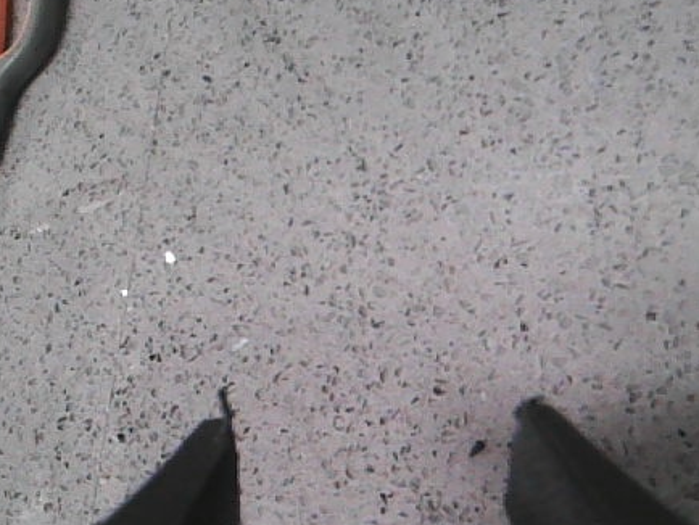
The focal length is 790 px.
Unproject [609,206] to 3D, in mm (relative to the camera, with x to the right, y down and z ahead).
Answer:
(67, -14, 201)

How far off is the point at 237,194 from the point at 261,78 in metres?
0.04

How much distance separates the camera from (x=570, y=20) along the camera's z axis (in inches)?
8.79

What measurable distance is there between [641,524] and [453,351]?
4.90 inches

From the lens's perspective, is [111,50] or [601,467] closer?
[601,467]

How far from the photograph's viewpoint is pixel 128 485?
0.23 metres

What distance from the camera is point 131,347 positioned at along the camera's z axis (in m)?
0.24

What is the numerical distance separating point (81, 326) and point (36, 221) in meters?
0.05

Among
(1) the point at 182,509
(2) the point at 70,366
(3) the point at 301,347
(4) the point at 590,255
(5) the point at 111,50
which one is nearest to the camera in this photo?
(1) the point at 182,509

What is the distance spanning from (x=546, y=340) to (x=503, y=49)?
8.8 cm

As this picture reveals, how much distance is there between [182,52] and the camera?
276mm

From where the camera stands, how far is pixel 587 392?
0.19 metres

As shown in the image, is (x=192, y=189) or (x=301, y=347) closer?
(x=301, y=347)

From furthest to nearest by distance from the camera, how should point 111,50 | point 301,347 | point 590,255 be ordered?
1. point 111,50
2. point 301,347
3. point 590,255

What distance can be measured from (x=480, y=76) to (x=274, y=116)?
6.7 cm

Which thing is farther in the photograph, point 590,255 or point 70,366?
point 70,366

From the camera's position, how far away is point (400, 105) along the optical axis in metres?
0.24

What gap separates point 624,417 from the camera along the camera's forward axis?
184mm

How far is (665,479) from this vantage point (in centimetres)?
17.7

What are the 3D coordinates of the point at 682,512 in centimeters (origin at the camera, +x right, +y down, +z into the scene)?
(7.3, 5.5, 17.3)

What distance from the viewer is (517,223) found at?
0.21 meters

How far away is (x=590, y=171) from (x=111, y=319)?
0.493ft

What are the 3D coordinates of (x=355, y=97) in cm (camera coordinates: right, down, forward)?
(0.2, -5.1, 24.3)
